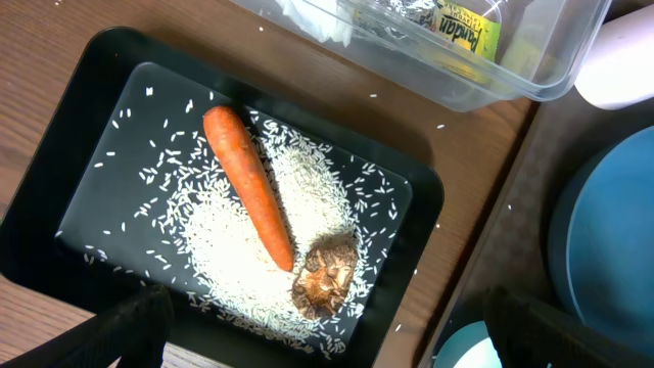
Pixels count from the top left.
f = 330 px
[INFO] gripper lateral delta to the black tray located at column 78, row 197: left by 8 inches
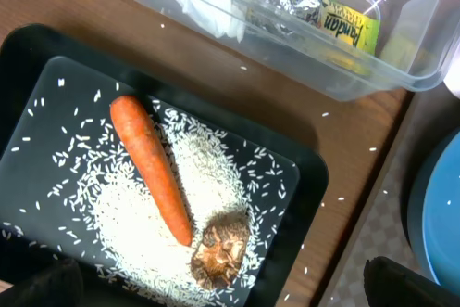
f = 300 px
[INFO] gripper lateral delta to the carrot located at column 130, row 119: left by 3 inches
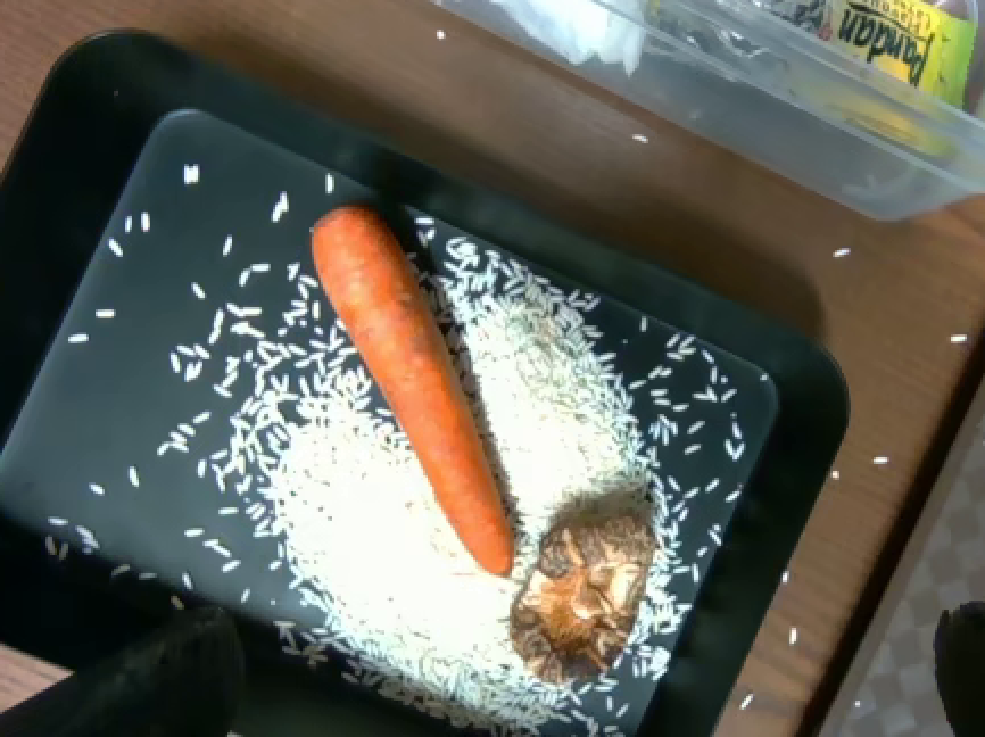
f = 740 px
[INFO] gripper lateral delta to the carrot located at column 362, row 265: left by 3 inches
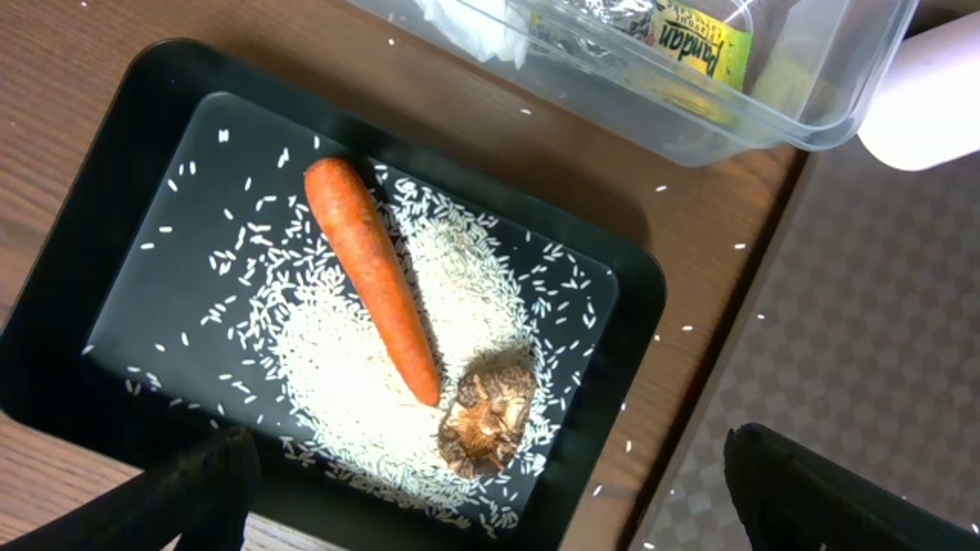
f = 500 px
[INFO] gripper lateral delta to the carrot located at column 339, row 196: left by 3 inches
